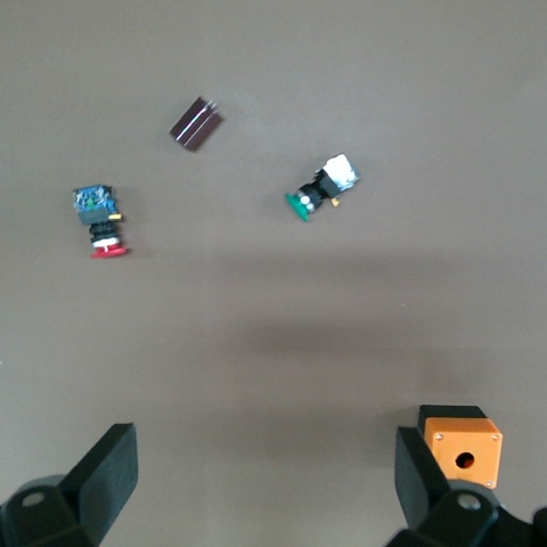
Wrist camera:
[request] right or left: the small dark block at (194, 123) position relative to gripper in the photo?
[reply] left
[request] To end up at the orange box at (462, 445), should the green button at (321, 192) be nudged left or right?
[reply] right
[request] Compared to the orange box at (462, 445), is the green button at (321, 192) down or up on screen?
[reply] up
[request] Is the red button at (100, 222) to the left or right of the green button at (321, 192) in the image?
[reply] left
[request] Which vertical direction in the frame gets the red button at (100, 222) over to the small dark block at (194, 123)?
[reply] up
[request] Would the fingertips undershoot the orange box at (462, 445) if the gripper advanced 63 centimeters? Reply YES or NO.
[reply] NO
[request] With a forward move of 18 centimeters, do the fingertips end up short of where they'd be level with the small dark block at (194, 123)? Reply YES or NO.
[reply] YES
